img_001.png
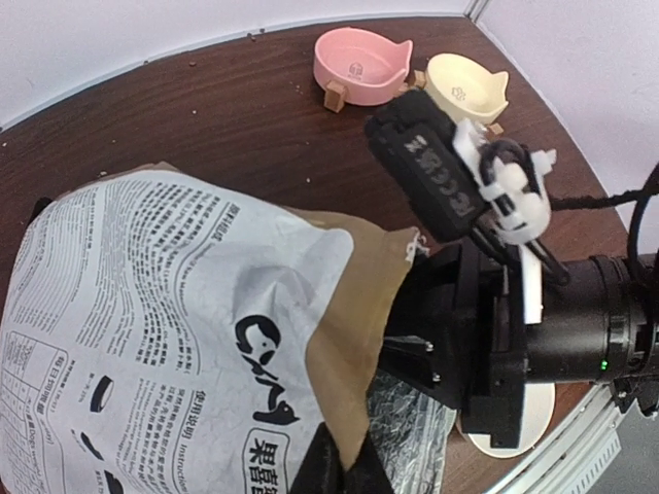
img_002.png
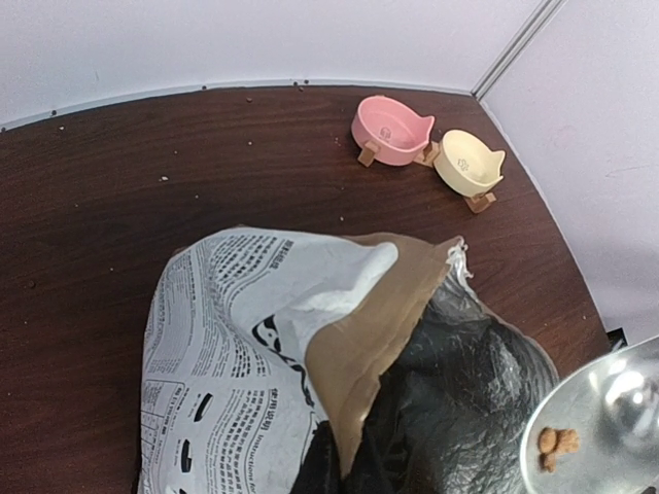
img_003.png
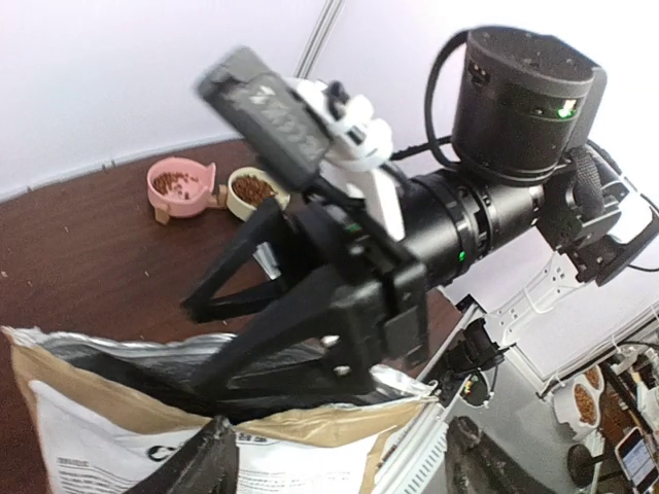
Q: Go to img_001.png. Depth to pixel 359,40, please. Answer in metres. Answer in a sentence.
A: The depth is 0.433 m.
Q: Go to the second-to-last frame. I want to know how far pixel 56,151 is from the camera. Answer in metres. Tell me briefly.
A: 0.376 m.
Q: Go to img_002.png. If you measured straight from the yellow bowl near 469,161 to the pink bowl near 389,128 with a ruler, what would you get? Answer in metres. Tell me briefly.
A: roughly 0.165 m
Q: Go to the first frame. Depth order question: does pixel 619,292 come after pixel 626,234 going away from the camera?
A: No.
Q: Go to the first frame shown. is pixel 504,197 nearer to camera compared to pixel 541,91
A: Yes.
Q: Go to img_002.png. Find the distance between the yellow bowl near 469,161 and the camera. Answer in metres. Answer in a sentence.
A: Its depth is about 0.601 m.
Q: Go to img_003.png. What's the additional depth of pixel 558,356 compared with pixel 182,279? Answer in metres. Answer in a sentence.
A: Pixel 558,356 is farther by 0.172 m.
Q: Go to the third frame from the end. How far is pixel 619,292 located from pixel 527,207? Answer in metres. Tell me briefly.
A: Best guess: 0.069 m.
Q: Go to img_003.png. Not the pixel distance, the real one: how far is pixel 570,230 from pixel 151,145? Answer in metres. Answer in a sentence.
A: I get 0.800 m.
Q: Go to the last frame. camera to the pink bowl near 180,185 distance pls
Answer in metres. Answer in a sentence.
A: I'd estimate 0.615 m.
